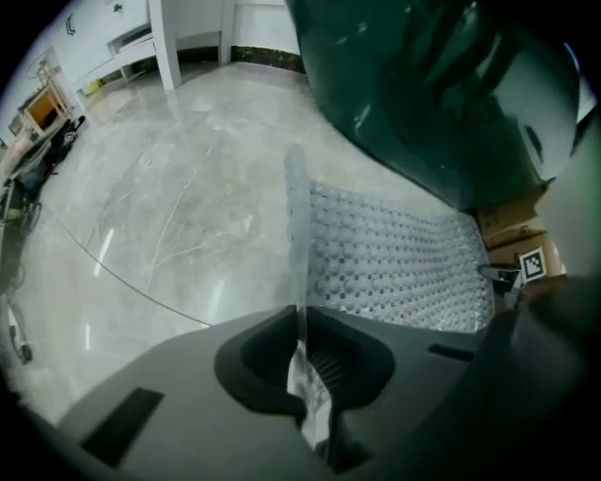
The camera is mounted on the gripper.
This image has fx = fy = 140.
Query: How far does point (x=310, y=105) sit from point (x=411, y=197) in meters?
Result: 0.415 m
Query: Distance of point (x=175, y=268) from camera < 0.3 m? Yes or no?
Result: yes
Query: I need to know if point (x=270, y=166) is closer than 0.15 m to the camera. Yes or no?
Result: no
